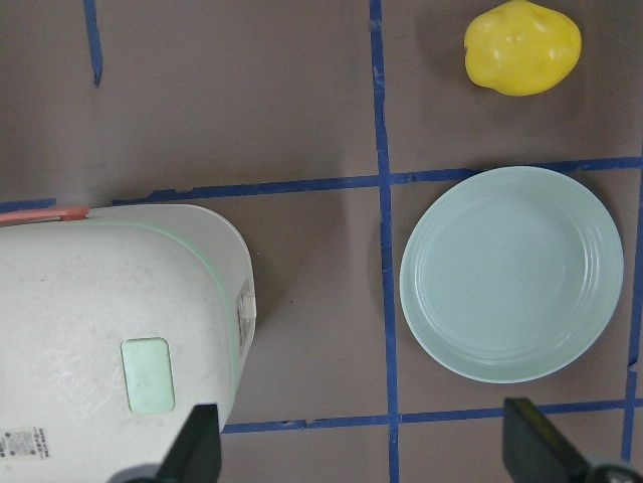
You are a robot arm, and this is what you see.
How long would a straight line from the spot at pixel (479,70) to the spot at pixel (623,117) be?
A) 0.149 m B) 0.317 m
A
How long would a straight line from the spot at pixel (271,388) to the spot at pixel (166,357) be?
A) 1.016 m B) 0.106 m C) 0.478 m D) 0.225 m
D
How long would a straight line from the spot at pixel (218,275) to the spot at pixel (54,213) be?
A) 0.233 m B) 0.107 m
B
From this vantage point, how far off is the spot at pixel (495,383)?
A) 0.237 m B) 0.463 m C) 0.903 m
B
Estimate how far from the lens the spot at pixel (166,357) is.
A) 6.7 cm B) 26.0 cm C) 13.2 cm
B
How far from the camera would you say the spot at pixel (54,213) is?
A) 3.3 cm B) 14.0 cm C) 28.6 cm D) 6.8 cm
C
